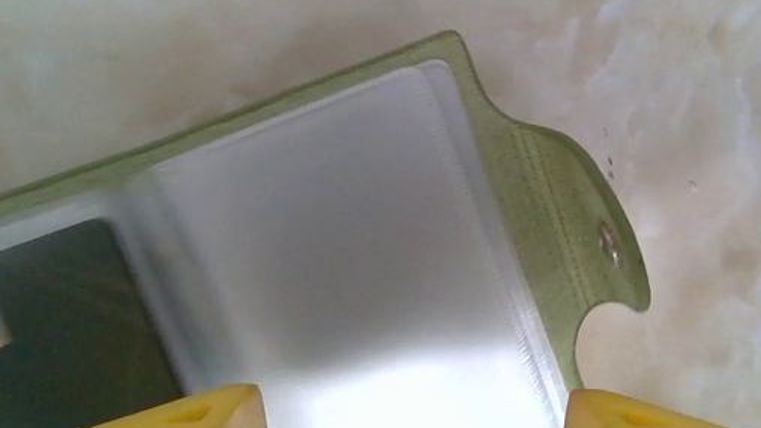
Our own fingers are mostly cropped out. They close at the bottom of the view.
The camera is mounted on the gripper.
- the dark VIP card along-axis offset from fingertips: 1.3 centimeters.
- the dark VIP card left/right from fingers: Left by 6.5 centimeters.
- the dark VIP card vertical displacement from fingertip boresight, wrist camera: Up by 0.2 centimeters.
